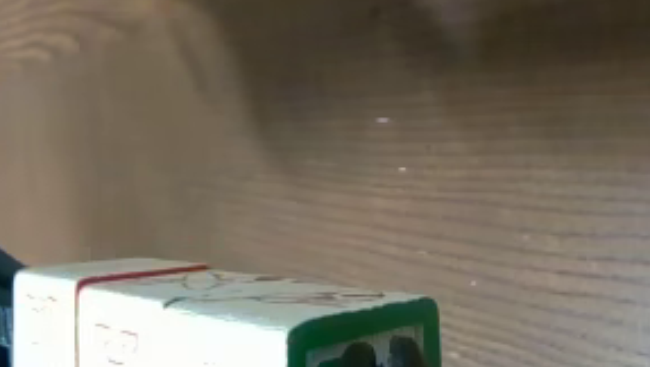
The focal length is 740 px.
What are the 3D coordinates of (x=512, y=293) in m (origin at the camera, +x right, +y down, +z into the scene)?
(0.051, 0.029, 0.198)

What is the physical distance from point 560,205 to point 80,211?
0.374 metres

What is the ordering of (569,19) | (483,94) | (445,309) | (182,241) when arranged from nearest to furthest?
1. (569,19)
2. (483,94)
3. (445,309)
4. (182,241)

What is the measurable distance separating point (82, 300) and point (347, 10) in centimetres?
14.3

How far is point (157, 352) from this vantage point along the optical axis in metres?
0.118

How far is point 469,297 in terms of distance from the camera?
21.2cm

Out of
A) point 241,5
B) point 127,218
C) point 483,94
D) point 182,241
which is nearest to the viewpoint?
point 483,94

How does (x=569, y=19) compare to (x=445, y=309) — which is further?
(x=445, y=309)

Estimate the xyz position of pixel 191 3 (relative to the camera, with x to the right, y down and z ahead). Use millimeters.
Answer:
(-61, -83, 335)

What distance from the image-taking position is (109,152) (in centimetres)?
43.5

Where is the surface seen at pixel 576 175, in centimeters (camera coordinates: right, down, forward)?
(6.2, -0.2, 17.8)

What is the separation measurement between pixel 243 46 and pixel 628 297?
7.36 inches

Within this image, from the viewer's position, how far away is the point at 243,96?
305mm

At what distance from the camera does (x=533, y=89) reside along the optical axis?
186 mm

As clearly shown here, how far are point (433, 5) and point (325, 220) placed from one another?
0.091 meters

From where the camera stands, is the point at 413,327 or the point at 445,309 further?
the point at 445,309

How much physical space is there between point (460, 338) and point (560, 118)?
2.91 inches

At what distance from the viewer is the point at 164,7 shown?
0.358 metres

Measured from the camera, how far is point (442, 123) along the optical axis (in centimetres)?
21.3

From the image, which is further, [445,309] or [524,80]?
[445,309]

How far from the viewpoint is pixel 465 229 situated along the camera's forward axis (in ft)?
0.689

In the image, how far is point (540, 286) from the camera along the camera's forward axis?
19.1 centimetres

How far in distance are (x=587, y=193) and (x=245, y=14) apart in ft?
0.558
